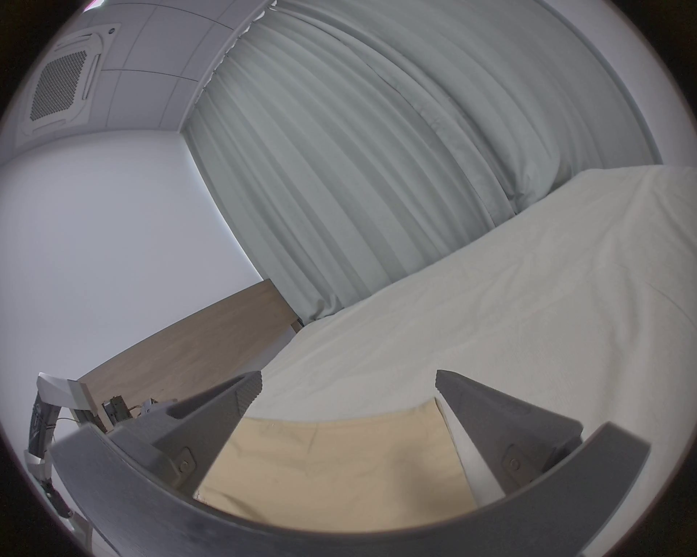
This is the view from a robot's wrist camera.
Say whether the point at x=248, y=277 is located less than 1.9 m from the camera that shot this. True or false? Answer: True.
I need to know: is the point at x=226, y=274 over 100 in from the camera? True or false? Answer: False.
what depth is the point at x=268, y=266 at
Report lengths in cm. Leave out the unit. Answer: 130.2
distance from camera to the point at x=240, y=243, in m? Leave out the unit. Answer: 1.339
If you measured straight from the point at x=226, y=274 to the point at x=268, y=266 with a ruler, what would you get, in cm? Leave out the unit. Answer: 31.9
